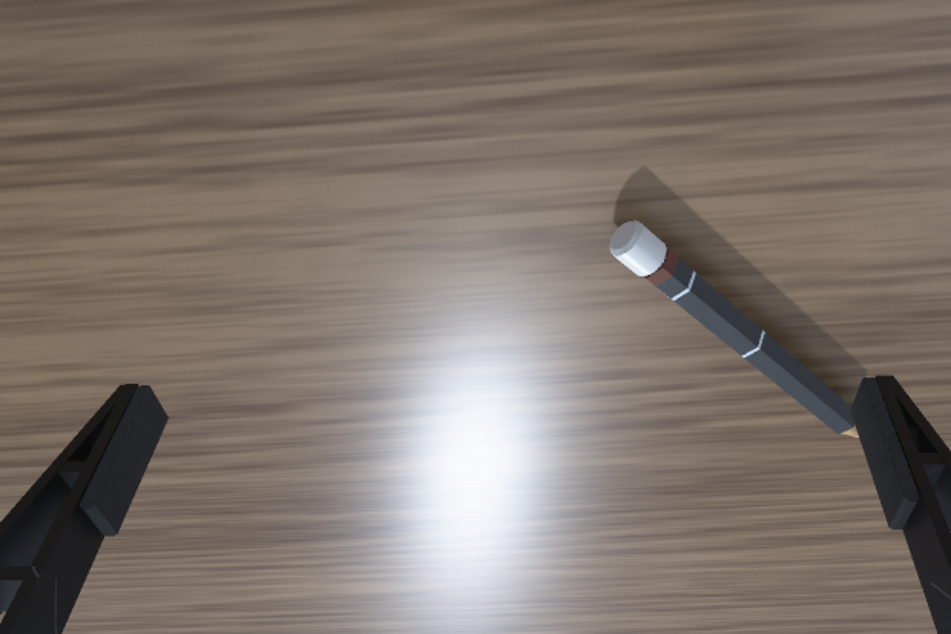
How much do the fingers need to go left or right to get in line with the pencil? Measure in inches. Right by 1.9 inches.
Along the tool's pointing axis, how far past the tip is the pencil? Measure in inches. 2.1 inches.
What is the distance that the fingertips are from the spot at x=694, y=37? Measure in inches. 3.0 inches.
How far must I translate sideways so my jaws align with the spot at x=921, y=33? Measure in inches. Right by 3.0 inches.
